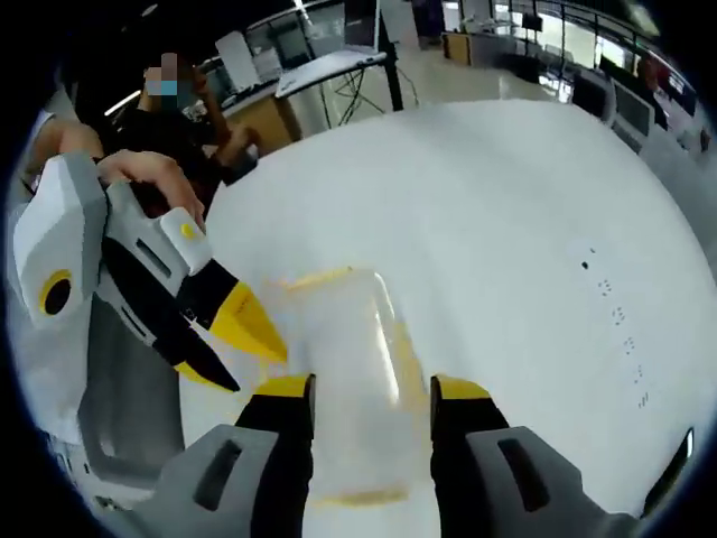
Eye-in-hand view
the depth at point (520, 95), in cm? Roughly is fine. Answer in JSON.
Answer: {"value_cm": 198}
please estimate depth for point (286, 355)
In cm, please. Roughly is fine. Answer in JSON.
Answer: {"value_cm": 12}
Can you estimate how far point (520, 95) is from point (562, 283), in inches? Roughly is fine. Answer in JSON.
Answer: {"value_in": 135}
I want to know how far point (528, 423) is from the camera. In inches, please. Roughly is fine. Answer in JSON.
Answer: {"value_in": 6}
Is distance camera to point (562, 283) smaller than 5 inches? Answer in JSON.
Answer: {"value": false}
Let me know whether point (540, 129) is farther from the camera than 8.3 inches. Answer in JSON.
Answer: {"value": true}
